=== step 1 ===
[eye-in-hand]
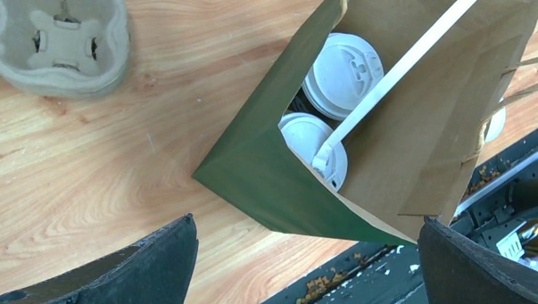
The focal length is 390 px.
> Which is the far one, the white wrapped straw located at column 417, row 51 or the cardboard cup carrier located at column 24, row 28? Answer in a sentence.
The cardboard cup carrier is the more distant one.
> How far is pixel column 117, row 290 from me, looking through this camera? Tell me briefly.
Depth: 8.9 cm.
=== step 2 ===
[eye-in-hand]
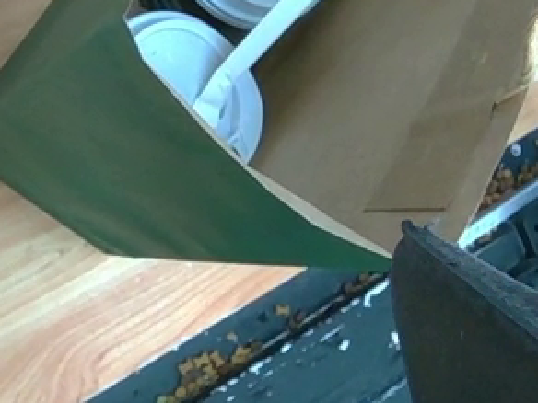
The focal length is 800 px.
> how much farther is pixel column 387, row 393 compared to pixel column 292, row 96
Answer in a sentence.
It's 16.0 cm deeper.
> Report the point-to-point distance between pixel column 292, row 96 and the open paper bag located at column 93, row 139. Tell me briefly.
Best guess: 13.8 cm.
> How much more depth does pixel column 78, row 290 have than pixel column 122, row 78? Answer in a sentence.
Depth difference is 24.0 cm.
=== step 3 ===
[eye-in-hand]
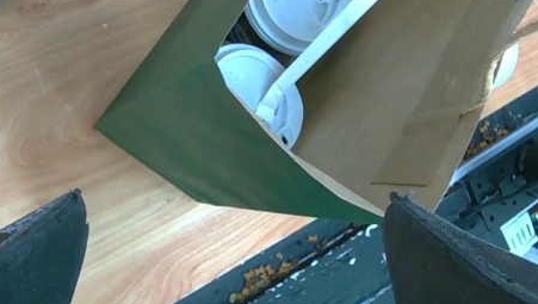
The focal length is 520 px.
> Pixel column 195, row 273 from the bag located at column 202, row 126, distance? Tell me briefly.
Close to 22.8 cm.
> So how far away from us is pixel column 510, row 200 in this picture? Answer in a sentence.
The camera is 61.0 cm from pixel column 510, row 200.
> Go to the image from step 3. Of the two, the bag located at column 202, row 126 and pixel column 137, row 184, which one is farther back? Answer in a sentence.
Pixel column 137, row 184, it's more distant.
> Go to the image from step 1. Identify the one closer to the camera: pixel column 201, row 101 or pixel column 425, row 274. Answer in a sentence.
Pixel column 425, row 274 is nearer the lens.
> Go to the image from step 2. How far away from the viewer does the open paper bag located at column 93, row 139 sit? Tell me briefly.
Estimated at 26.2 cm.
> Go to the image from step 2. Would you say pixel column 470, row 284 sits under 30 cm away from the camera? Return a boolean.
True
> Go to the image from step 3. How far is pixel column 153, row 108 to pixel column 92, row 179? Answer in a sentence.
The distance is about 16.7 cm.
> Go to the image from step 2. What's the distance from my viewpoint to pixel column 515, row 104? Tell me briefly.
Around 23.9 cm.
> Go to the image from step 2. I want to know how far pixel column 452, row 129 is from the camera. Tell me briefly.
Roughly 25.4 cm from the viewpoint.
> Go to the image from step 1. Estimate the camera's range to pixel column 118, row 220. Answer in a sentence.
Its depth is about 40.3 cm.
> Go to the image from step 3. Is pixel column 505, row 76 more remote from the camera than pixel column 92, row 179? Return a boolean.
True
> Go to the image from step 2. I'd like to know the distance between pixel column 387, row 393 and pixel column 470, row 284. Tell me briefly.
approx 43.8 cm
